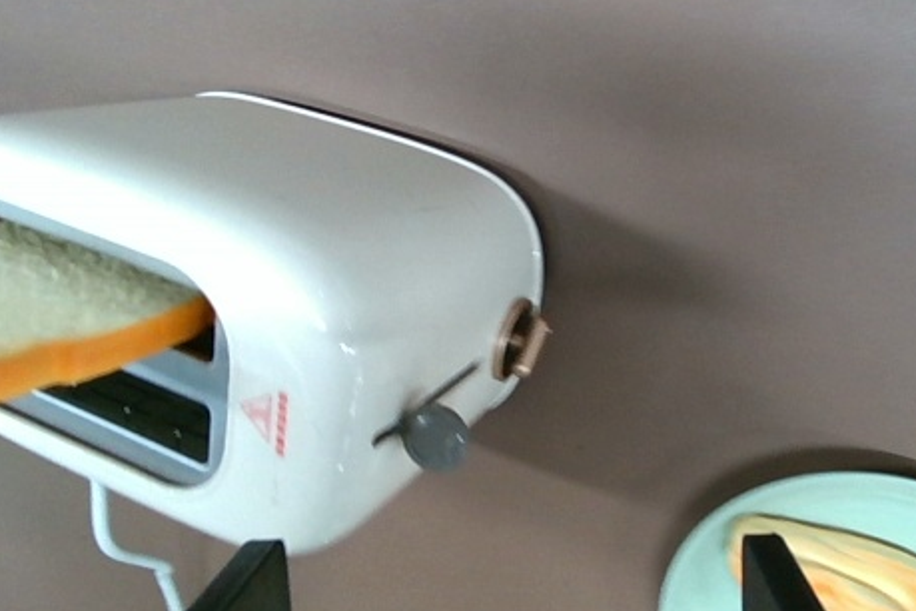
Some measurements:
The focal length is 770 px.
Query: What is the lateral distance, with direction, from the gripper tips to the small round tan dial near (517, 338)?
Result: left by 1.6 cm
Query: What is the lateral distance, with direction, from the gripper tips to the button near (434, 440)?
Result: left by 3.7 cm
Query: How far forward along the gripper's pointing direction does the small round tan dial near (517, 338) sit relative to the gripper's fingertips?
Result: 19.6 cm
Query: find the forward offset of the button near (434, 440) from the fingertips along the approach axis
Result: 10.1 cm
